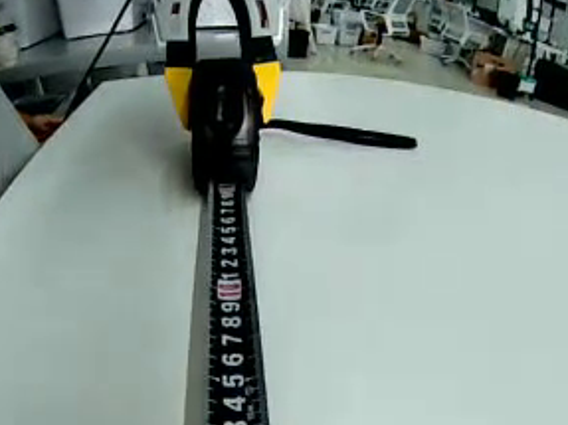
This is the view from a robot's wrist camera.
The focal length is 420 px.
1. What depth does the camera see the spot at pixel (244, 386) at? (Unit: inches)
around 5.6 in
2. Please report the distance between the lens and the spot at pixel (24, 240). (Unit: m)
around 0.240 m
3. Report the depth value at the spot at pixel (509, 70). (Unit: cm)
around 394.0 cm
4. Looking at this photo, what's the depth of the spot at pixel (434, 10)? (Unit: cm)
around 458.2 cm
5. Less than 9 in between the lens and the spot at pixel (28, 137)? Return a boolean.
false
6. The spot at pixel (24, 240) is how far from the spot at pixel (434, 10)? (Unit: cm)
around 545.4 cm
